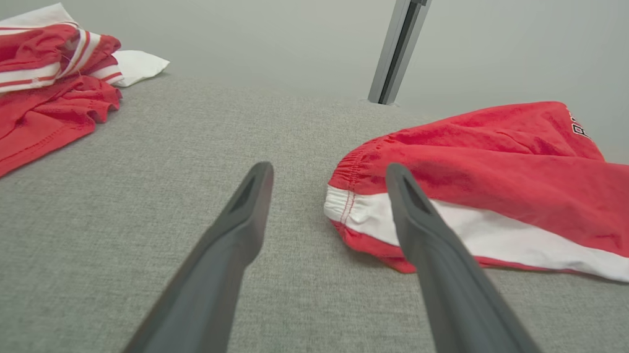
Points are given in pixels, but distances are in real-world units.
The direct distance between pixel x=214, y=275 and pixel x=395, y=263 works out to 15 centimetres.
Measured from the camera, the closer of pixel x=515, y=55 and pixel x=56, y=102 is pixel x=56, y=102.
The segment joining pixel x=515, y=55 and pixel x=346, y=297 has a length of 75 centimetres.
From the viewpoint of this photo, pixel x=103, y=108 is 27 centimetres away.
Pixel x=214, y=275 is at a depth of 7 centimetres.
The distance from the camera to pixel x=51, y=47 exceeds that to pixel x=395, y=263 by 7 centimetres.
